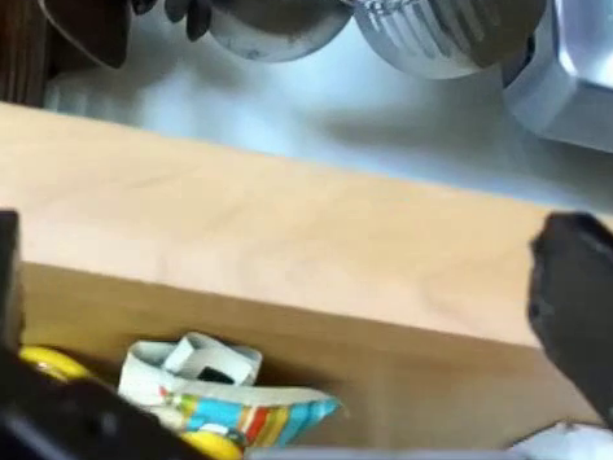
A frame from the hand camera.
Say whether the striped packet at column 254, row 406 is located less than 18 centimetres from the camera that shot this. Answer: No
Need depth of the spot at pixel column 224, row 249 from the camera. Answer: 22.5 centimetres
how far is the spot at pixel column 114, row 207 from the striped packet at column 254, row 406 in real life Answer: 7.3 centimetres
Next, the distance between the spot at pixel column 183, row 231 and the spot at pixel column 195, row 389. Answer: 5.2 centimetres
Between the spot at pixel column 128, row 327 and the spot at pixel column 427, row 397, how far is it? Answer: 9.0 centimetres
